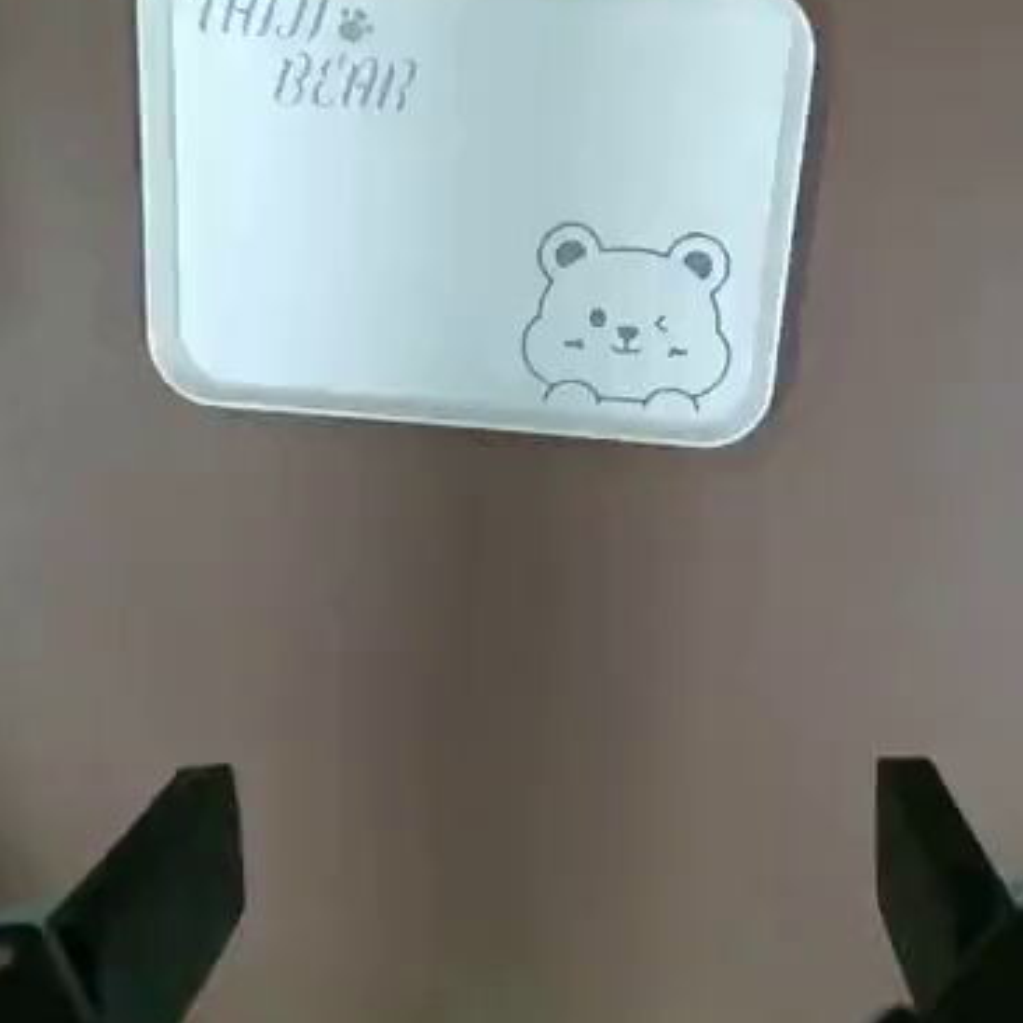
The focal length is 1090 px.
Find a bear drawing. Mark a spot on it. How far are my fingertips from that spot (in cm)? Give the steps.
Where the fingertips would meet: pixel (567, 766), depth ≈ 15.6 cm
Bear drawing: pixel (627, 328), depth ≈ 53.5 cm
Forward = object depth - fingertip depth = 53.5 - 15.6 = 37.9 cm
Right of the fingertips ≈ 0.9 cm
Down from the fingertips ≈ -8.4 cm
Distance = √(forward² + right² + down²) = √(37.9² + 0.9² + (-8.4)²) = 38.8 cm
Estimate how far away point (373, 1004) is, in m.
0.65
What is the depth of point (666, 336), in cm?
53.6
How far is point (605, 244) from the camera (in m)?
0.53
